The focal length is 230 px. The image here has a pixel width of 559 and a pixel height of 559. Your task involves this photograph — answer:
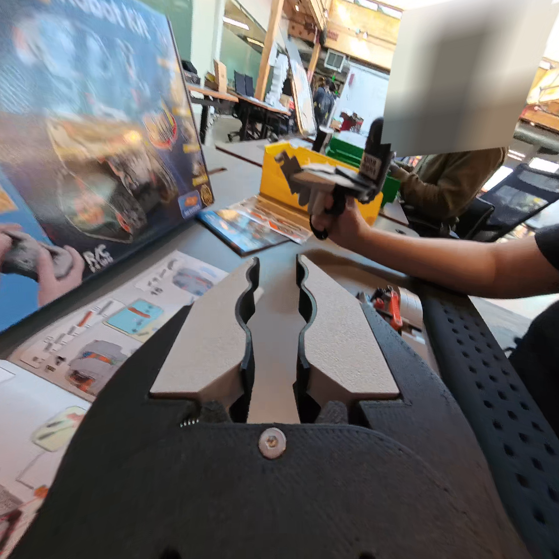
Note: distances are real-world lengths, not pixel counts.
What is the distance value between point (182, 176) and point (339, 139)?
1590 millimetres

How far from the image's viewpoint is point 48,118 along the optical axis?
175mm

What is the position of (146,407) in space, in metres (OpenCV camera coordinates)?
(-0.034, 0.033, 0.061)

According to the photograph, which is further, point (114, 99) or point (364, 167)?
point (364, 167)

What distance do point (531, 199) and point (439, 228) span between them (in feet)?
1.465

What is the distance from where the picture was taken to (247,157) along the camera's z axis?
863mm

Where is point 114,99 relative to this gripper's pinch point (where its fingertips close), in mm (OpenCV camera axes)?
(-156, -157, 70)

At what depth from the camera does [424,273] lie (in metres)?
0.403

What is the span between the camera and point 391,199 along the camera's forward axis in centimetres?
84.7

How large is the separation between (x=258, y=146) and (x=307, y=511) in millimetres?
1257

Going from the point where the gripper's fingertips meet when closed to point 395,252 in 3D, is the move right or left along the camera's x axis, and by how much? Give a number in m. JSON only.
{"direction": "right", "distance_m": 0.197}

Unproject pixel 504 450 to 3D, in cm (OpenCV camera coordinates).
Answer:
(19.3, 14.6, 20.1)

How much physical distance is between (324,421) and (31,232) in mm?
230

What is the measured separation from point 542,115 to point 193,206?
25.743 feet

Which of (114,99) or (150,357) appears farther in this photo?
(114,99)

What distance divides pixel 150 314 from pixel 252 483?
0.692ft

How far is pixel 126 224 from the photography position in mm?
241

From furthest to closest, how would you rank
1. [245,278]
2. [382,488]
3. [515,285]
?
[515,285], [245,278], [382,488]

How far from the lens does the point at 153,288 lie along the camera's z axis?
0.813 ft

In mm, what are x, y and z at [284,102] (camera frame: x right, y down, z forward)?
(99, -3638, 4832)

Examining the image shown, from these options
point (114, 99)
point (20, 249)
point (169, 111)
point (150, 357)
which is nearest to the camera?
point (150, 357)

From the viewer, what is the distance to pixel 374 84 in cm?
307.9

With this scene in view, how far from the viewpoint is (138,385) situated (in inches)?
2.58

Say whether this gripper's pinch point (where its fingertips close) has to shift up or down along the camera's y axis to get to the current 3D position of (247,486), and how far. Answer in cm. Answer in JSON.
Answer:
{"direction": "down", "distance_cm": 5.3}

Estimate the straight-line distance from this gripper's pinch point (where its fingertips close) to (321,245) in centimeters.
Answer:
31.8

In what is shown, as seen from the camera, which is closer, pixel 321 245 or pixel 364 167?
pixel 364 167

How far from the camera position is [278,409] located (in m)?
0.192
